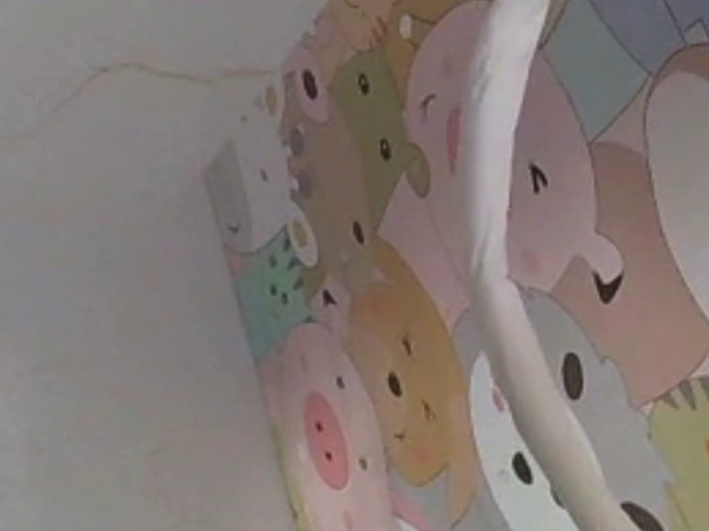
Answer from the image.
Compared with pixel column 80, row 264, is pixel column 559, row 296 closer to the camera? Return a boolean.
True
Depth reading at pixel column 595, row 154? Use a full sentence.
Looking through the camera, pixel column 595, row 154 is about 19.5 cm away.
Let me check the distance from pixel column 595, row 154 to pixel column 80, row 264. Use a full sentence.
Between pixel column 595, row 154 and pixel column 80, row 264, the distance is 19.2 cm.
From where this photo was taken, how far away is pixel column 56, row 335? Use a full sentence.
Looking through the camera, pixel column 56, row 335 is about 32.6 cm away.
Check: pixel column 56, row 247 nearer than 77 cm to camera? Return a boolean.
True
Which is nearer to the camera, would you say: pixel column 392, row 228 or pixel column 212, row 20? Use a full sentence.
Out of pixel column 392, row 228 and pixel column 212, row 20, closest to the camera is pixel column 392, row 228.
